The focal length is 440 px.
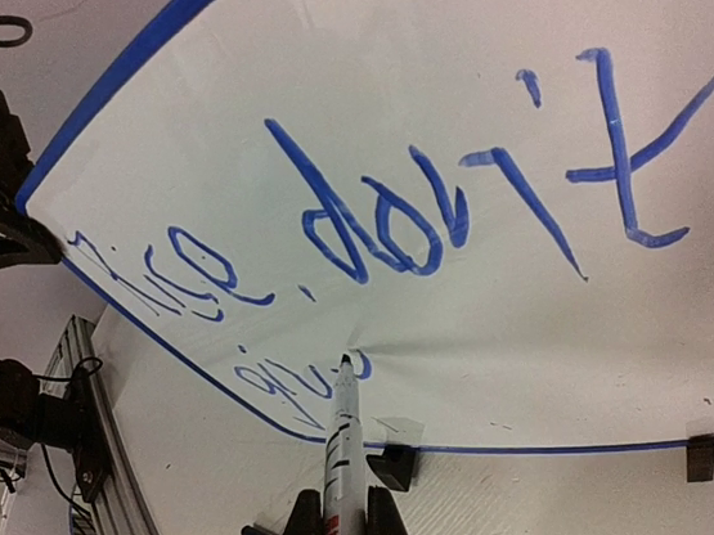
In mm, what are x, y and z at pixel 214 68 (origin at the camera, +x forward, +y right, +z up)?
(79, -28, 39)

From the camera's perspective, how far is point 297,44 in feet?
0.235

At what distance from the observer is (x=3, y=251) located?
6.50 inches

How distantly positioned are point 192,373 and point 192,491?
11.2cm

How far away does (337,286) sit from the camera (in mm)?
125

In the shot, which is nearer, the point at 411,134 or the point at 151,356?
the point at 411,134

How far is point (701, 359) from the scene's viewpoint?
0.101 m

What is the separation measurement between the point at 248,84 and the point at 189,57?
0.014 meters

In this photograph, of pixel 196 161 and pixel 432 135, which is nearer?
pixel 432 135

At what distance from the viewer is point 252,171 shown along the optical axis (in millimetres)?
99

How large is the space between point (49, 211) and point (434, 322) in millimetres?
144

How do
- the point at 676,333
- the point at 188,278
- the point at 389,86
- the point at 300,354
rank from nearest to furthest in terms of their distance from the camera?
the point at 389,86, the point at 676,333, the point at 188,278, the point at 300,354

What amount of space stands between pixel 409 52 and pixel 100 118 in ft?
0.260

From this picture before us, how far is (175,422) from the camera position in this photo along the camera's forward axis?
37.5 centimetres

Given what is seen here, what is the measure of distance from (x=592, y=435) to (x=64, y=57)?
64.1 cm

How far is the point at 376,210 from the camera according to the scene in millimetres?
98

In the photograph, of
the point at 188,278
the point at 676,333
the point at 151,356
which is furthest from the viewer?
the point at 151,356

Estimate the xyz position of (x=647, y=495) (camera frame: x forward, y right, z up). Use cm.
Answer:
(15.5, 13.5, -10.3)

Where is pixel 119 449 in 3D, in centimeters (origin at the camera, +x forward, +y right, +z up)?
(42.0, -26.7, -20.3)

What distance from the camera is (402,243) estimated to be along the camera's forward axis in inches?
4.11

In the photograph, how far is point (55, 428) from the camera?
0.414m

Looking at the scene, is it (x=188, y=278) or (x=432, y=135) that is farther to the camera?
(x=188, y=278)

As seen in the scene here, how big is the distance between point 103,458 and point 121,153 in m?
0.442
